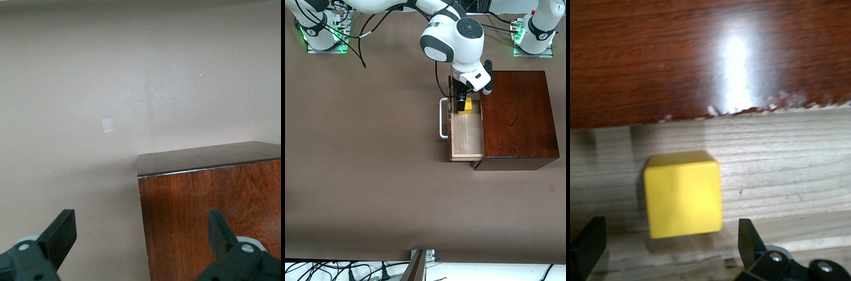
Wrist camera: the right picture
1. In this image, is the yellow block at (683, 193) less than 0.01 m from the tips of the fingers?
no
